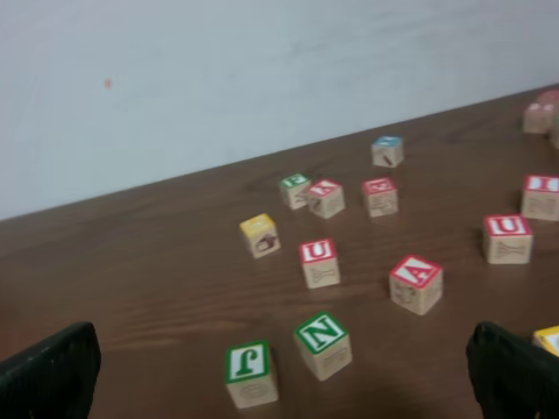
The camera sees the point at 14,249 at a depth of 543 mm.
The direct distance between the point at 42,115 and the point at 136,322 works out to 389 mm.
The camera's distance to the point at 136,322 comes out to 358 mm.
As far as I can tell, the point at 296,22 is 530 mm from the camera.
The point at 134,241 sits 484 mm from the camera.
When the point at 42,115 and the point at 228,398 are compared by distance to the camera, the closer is the point at 228,398.
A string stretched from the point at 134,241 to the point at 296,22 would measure 372 mm.
